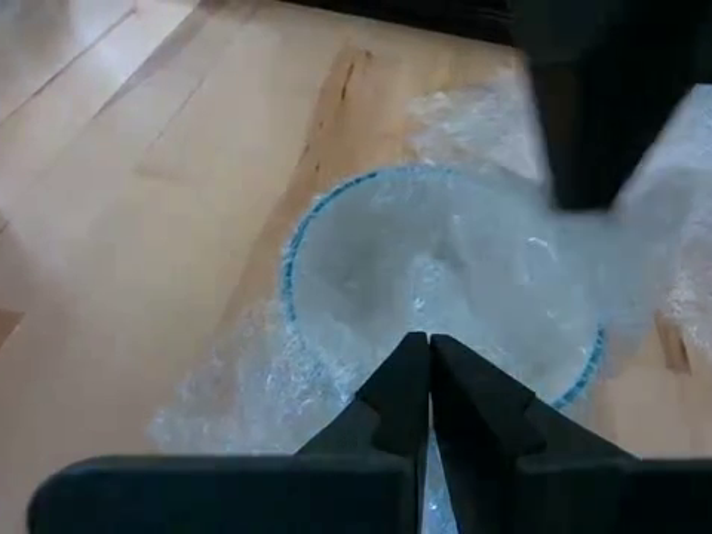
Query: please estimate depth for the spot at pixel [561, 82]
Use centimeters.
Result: 11.6 centimeters
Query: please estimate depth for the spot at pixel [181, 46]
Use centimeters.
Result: 39.4 centimeters
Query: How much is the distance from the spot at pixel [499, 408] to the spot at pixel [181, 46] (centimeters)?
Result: 41.3 centimeters
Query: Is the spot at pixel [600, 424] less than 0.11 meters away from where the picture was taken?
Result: no
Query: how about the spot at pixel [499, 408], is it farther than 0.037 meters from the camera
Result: yes
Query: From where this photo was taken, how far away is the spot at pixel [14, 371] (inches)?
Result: 8.6 inches
